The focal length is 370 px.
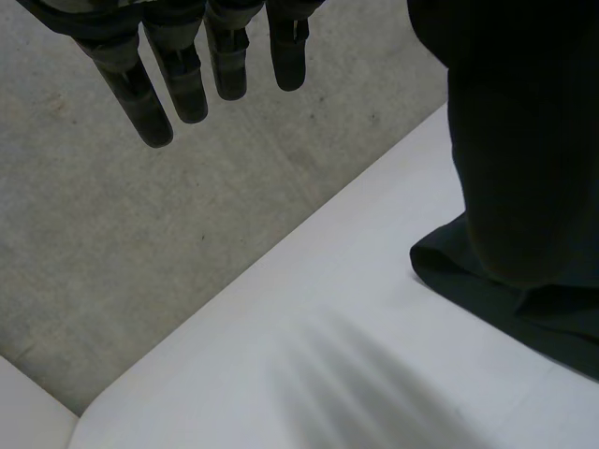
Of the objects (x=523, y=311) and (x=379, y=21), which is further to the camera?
(x=379, y=21)

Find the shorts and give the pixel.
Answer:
(525, 205)

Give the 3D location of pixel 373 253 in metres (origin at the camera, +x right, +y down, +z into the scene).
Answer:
(0.093, 0.032, 0.466)

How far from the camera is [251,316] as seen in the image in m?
0.528

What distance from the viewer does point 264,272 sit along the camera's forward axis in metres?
0.637

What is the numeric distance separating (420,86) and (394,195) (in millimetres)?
356

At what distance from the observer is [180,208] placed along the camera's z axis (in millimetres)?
651

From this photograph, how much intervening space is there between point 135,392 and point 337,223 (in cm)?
41.0

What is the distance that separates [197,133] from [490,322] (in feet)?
1.793

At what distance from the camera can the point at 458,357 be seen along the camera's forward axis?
27.3 cm

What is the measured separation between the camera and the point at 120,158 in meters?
0.608

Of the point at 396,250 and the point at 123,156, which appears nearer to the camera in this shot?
the point at 396,250

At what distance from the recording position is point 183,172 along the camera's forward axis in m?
0.646

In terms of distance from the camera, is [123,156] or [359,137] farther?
[359,137]

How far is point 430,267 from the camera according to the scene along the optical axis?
34.7 cm

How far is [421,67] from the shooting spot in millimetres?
785

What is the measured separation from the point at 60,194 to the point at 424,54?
2.468 ft

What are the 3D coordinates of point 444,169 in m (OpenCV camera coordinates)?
(0.210, -0.085, 0.536)
